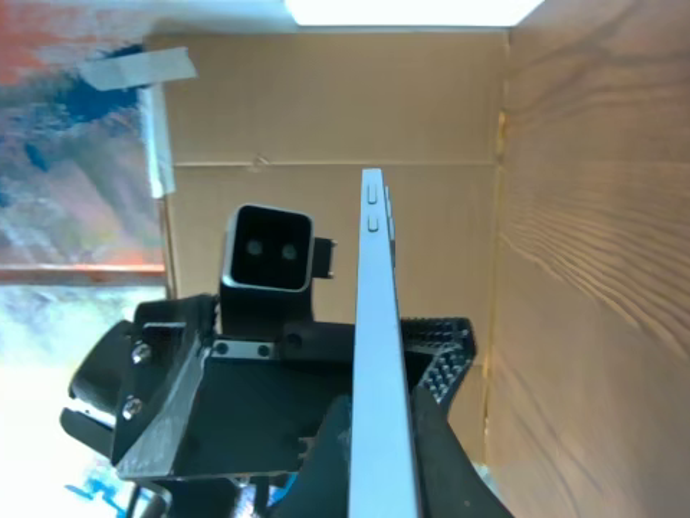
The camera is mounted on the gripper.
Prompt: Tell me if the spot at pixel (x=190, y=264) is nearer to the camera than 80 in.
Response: Yes.

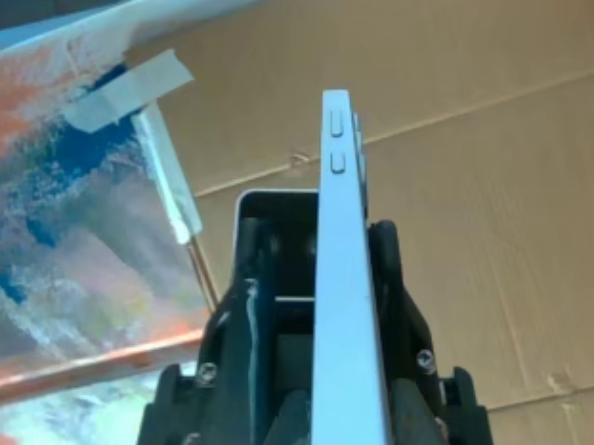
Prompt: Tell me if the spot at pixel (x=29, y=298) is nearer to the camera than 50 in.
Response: Yes.

